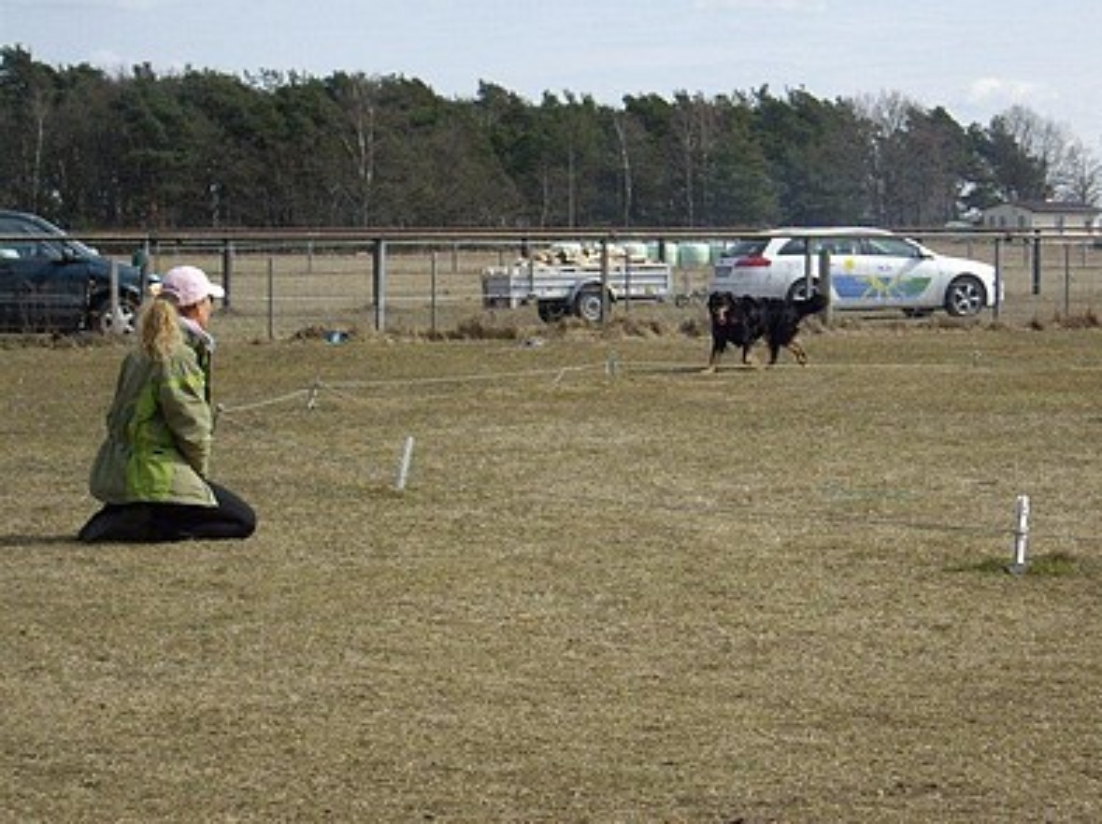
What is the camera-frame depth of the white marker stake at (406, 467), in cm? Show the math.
Edges: (411, 436), (399, 491)
True size parallel to the image plane ≈ 34.6 cm
Apparent size = √((411 - 399)² + (491 - 436)²) = 56 px
Focal length ≈ 2170 px
Depth = focal length × true size / apparent size = 2170 × 34.6 / 56 = 1340.8 cm
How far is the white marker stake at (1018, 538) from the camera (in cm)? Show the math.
Edges: (1026, 494), (1017, 574)
True size parallel to the image plane ≈ 37.9 cm
Apparent size = √((1026 - 1017)² + (574 - 494)²) = 81 px
Depth = focal length × true size / apparent size = 2170 × 37.9 / 81 = 1015.3 cm
